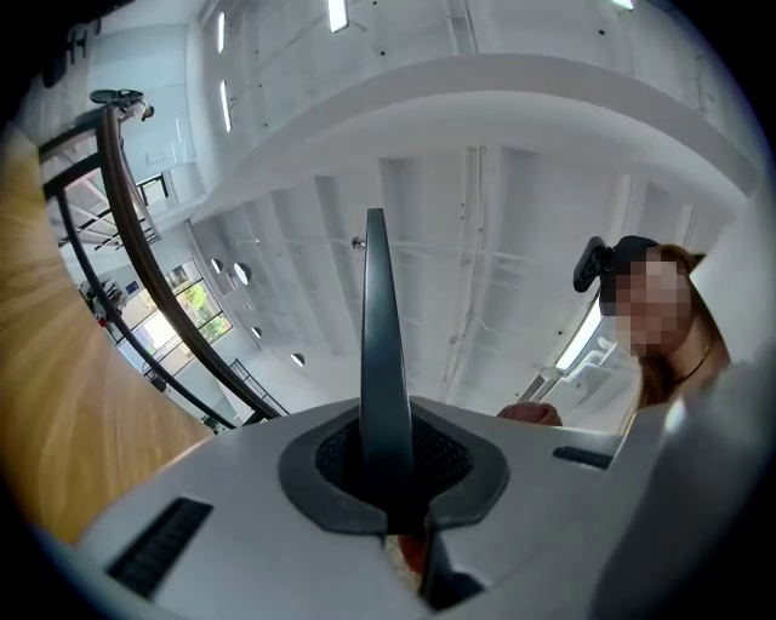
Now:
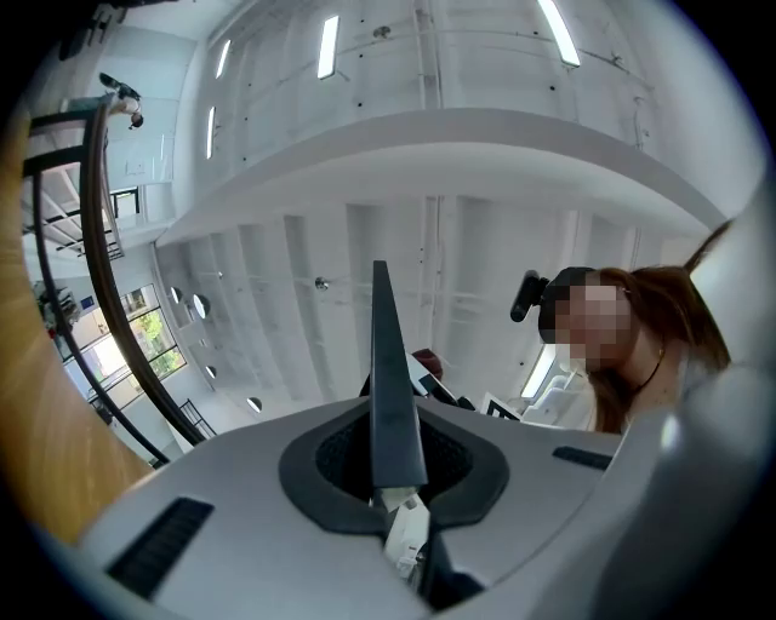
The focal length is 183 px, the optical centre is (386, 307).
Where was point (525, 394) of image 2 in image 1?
[560, 364]
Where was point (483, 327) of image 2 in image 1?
[524, 291]
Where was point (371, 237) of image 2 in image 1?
[407, 193]
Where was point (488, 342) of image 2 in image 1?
[528, 306]
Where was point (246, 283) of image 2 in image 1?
[284, 248]
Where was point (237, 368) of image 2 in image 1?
[280, 328]
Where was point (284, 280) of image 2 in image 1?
[320, 241]
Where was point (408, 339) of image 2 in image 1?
[445, 299]
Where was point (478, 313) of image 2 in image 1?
[520, 275]
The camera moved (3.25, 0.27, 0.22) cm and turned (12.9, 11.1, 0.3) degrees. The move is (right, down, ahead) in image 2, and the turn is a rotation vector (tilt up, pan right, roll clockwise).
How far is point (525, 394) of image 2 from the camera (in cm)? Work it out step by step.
Match in image 1: (560, 364)
Lens distortion: too large to triangulate
Depth ≈ 204.8 cm
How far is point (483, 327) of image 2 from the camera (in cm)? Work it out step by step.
Match in image 1: (524, 291)
Lens distortion: too large to triangulate
Depth ≈ 258.9 cm
